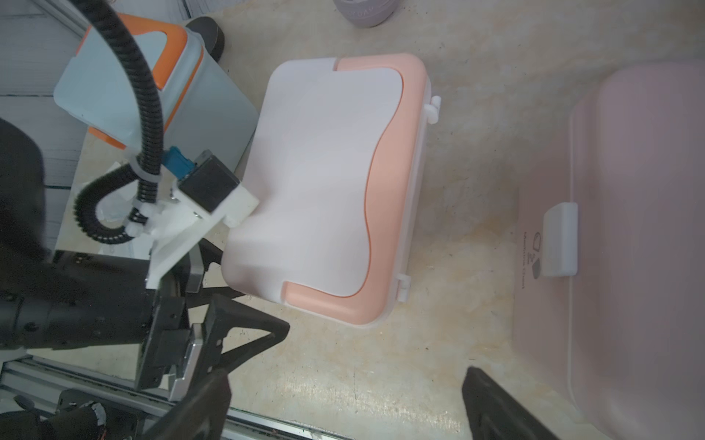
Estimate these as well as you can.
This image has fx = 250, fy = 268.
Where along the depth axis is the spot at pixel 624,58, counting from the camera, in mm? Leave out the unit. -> 287
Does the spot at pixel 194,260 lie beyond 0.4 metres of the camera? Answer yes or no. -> no
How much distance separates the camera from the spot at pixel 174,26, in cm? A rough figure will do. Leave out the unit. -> 30
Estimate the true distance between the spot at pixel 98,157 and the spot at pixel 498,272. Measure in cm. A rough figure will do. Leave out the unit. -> 81
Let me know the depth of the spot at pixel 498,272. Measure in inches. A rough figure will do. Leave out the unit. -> 11
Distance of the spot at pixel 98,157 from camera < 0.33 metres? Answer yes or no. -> no
